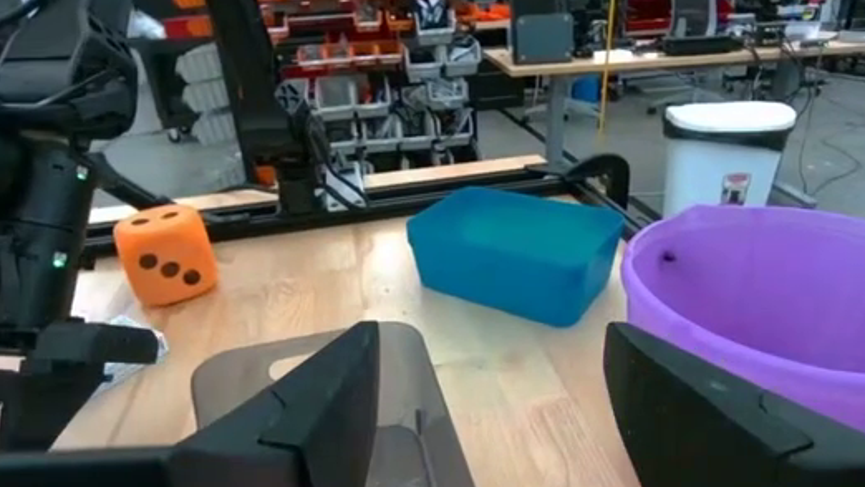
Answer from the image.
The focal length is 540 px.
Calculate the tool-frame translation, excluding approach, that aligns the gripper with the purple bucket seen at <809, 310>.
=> right 22.3 centimeters and down 9.9 centimeters
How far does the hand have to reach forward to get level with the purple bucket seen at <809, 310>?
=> about 21.0 centimeters
